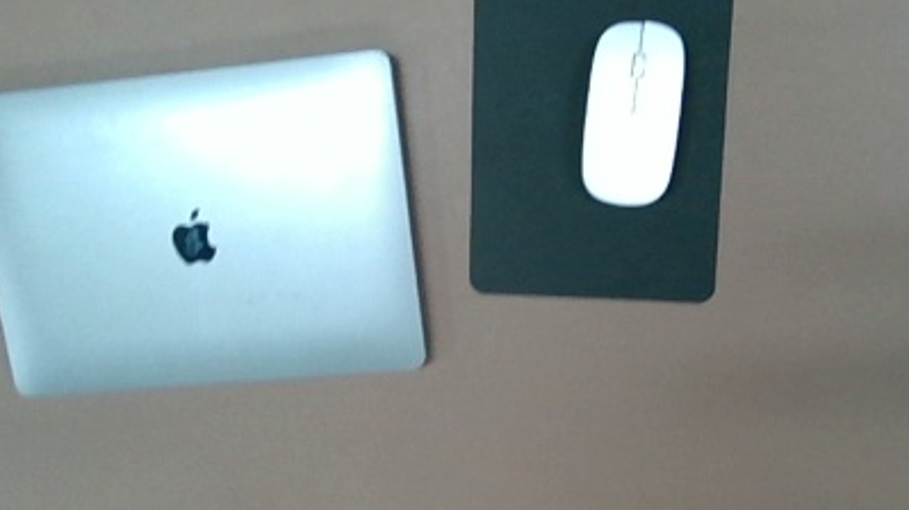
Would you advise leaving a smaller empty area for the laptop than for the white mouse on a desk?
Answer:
no
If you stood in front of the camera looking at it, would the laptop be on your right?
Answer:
yes
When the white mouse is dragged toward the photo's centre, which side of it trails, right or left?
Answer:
right
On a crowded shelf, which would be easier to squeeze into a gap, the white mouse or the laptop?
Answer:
the white mouse
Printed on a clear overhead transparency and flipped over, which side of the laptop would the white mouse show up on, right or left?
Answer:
left
